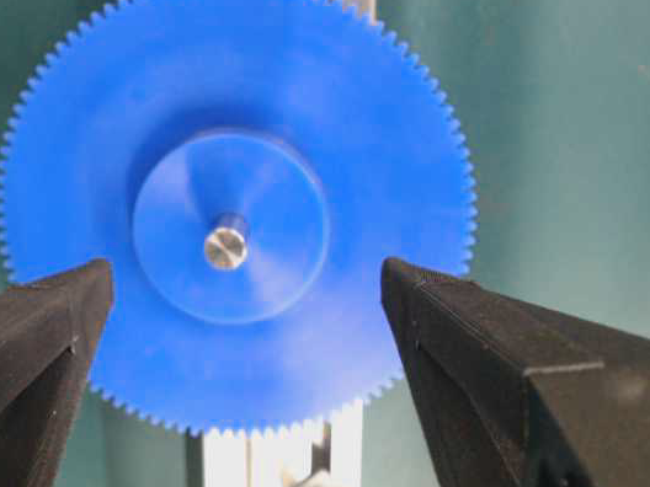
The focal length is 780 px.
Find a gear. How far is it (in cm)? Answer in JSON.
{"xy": [232, 138], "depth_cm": 22.3}
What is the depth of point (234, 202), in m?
0.229
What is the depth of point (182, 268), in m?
0.234
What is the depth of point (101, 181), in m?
0.232
